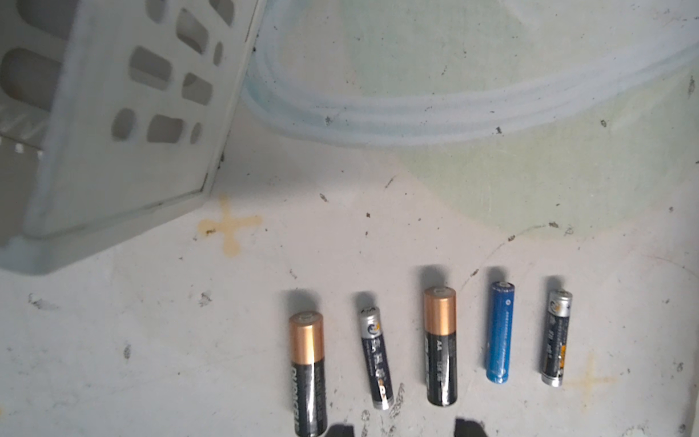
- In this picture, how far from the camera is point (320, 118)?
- Its depth is about 155 millimeters.
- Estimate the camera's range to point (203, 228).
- Looks like 163 millimeters.
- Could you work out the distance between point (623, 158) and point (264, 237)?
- Around 164 millimeters, point to point.
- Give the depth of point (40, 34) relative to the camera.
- I'd estimate 144 millimeters.
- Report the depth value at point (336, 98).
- It's roughly 154 millimeters from the lens.
